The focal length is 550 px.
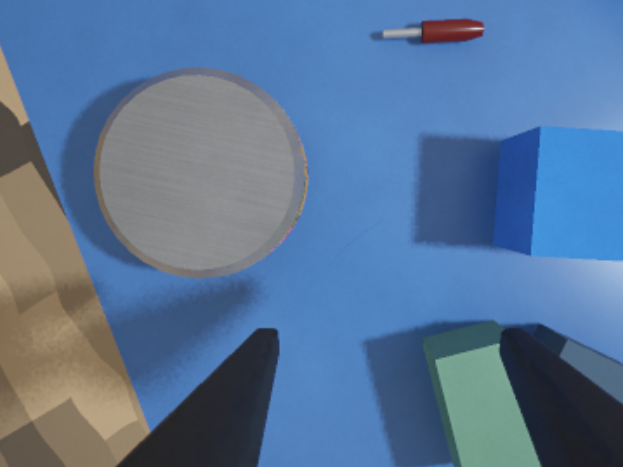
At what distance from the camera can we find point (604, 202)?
20.0 centimetres

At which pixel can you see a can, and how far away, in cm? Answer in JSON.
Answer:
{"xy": [200, 172], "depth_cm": 21.9}

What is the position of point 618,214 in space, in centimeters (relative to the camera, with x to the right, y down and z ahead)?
(11.6, -0.7, 20.0)

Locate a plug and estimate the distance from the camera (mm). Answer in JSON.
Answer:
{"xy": [439, 32], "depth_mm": 237}

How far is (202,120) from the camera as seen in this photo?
21.8cm

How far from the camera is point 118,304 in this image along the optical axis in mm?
259

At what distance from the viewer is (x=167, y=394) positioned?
26.1cm

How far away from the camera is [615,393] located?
8.70 inches

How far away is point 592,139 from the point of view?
198mm

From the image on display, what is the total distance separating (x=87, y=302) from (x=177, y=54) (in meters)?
0.122

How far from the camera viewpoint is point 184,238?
0.221 m

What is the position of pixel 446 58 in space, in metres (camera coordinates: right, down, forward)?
(0.062, -0.080, 0.247)

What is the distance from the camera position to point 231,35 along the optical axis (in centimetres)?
25.0

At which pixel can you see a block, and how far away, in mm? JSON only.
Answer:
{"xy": [481, 414], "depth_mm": 220}
